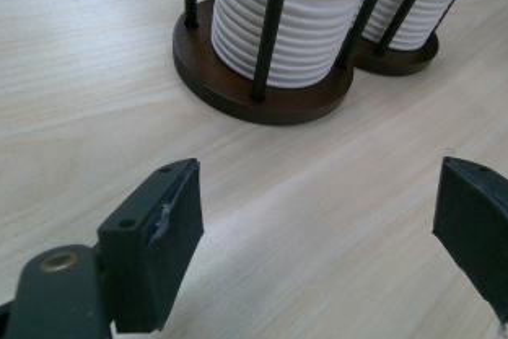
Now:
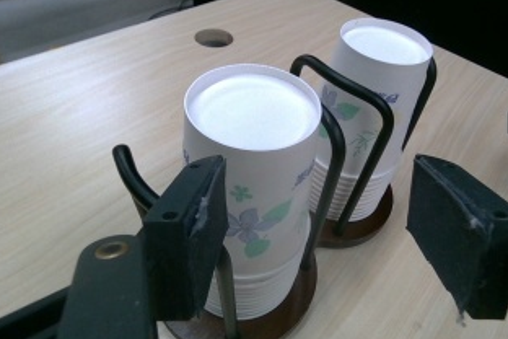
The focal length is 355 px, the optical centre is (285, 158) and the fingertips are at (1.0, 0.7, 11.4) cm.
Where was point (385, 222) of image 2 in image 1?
[429, 61]
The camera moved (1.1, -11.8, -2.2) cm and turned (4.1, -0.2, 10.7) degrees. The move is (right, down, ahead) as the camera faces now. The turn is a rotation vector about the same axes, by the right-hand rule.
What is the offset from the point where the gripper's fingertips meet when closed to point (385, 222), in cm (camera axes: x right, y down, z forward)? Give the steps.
Match in image 1: (429, 61)
Lens distortion: small
With the camera's turn undone = (429, 61) rotated by (-4.1, 0.2, -10.7) degrees = (410, 63)
Disparity in y = 63 - 222 = -159 px
Pixels from centre = 63 - 158 = -95 px
Depth = (focal length · move down - pixels from centre · move ahead) / disparity = (355 · (-11.8) - (-95) · (-2.2)) / (-159) = (-4189 - 209) / (-159) = -4398 / (-159) = 27.7 cm
Right of the camera = (x - centre x) · depth / focal length = (385 - 285) · 27.7 / 355 = 7.8 cm
Down from the camera = (y - centre y) · depth / focal length = (222 - 158) · 27.7 / 355 = 5.0 cm
Offset = (right, down, depth) - fingertips = (7.8, 5.0, 27.7) - (1.0, 0.7, 11.4) = (6.8, 4.3, 16.3) cm
Between the fingers? no
